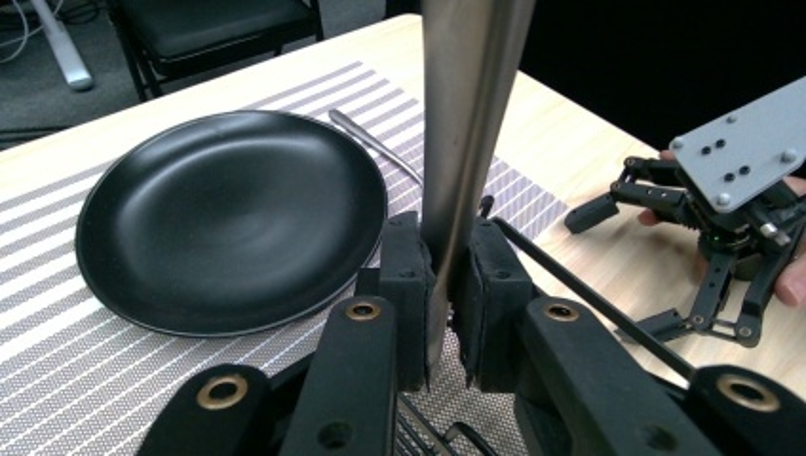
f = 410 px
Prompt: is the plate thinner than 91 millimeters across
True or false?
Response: false

